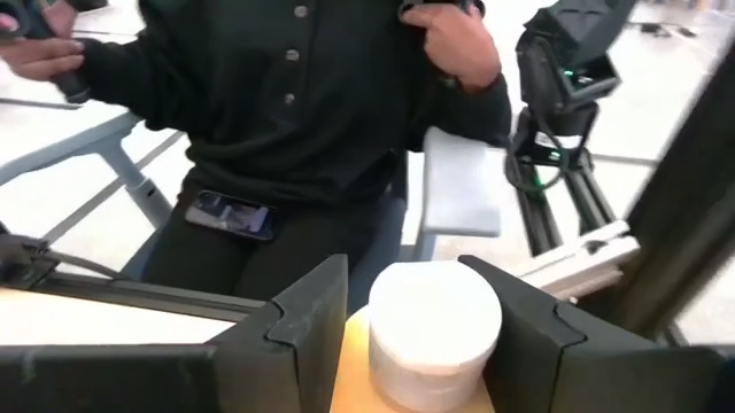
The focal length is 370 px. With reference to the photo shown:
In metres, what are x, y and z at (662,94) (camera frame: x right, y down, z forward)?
(2.033, -0.804, 2.565)

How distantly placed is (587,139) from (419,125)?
26.6cm

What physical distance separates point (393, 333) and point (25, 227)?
2.065 metres

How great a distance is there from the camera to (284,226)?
0.605 m

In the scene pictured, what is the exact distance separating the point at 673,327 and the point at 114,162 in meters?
0.779

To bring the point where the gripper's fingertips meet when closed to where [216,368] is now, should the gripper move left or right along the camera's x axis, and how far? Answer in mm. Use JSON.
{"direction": "left", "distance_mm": 25}

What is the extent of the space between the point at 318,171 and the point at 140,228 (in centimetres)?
130.2

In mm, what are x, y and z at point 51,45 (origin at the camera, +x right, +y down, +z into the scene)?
(-330, -170, 380)

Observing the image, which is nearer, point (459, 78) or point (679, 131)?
point (679, 131)

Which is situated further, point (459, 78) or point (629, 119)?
point (629, 119)

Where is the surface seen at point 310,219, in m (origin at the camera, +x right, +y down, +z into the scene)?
(-0.099, 0.016, 0.613)

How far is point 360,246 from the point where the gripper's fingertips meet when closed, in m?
0.522

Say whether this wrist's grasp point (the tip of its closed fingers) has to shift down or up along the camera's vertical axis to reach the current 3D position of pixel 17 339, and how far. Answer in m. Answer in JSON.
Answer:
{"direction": "down", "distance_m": 0.067}

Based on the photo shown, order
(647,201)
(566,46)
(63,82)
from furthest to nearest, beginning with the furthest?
(63,82) → (566,46) → (647,201)

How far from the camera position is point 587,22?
0.300m

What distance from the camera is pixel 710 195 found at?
133 mm

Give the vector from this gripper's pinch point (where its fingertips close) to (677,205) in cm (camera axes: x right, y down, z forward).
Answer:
(11.2, -2.1, 3.8)

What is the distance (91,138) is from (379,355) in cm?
70.7

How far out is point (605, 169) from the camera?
182.1 cm

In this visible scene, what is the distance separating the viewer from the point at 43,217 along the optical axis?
1.594 m

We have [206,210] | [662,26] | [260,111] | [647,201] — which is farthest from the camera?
[662,26]

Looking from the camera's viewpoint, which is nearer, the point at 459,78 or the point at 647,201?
the point at 647,201

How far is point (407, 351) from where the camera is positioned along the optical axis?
6.8 cm

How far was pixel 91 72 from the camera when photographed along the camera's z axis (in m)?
0.435

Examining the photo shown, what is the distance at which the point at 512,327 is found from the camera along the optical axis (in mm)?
73

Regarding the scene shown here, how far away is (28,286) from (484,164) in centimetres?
49.6

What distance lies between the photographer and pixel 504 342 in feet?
0.250
